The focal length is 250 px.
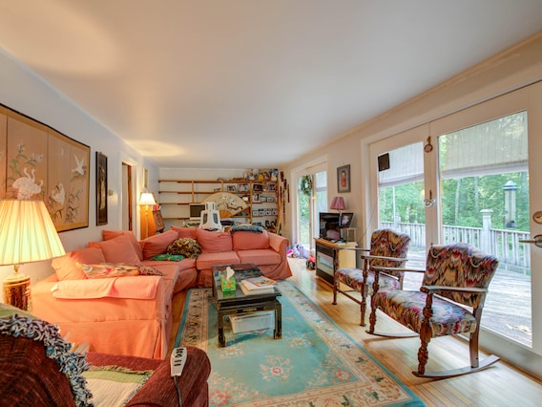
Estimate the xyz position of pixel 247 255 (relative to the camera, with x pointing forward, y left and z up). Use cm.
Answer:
(364, 36, -78)

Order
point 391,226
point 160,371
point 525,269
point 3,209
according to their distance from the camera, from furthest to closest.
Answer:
1. point 391,226
2. point 525,269
3. point 3,209
4. point 160,371

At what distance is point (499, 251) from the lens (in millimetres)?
2030

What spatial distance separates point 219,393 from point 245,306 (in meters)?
0.63

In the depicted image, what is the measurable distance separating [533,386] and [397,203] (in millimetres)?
1788

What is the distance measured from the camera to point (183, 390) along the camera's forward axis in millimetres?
815

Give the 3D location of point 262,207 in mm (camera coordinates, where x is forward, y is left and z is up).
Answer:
(7078, 256, -125)

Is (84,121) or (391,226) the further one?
(391,226)

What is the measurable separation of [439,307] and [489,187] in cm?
105

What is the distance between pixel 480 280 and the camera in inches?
69.3

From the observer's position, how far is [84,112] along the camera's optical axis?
2572 mm

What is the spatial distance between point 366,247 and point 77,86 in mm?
3634

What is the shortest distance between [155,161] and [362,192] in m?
4.52

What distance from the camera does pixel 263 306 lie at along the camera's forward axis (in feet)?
6.89

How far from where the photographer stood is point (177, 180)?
643 centimetres

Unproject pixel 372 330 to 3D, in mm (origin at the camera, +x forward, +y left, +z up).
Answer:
(2237, -899, -1129)

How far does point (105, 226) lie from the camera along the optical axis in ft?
10.0

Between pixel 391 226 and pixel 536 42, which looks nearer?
pixel 536 42

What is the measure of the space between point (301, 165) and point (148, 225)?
3388mm

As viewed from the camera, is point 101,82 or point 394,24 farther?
point 101,82

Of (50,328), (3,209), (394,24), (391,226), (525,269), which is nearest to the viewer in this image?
(50,328)

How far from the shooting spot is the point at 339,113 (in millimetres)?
2886

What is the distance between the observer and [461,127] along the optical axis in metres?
2.22
